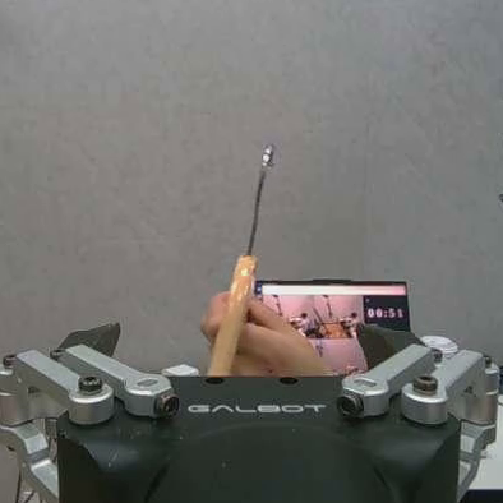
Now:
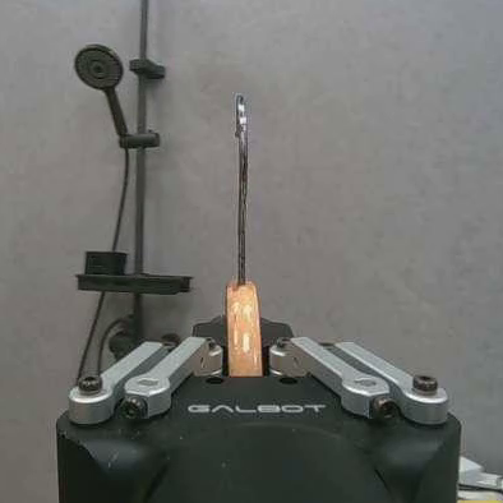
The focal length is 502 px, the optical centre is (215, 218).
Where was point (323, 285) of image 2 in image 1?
[72, 221]
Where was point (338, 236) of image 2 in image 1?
[87, 175]
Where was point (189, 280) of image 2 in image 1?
out of view
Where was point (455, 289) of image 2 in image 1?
[187, 224]
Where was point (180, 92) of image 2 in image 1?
out of view
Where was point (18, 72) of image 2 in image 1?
out of view
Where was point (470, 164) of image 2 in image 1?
[204, 114]
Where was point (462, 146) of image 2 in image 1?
[198, 98]
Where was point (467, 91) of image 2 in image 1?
[205, 49]
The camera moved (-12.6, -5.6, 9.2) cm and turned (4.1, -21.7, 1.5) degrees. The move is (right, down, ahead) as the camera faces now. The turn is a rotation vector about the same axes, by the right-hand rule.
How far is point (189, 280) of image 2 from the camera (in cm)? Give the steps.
Same point in image 1: out of view, so can't triangulate
Depth by eye ≈ 123.5 cm
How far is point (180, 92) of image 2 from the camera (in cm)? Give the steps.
Same point in image 1: out of view, so can't triangulate
Depth by eye ≈ 132.2 cm
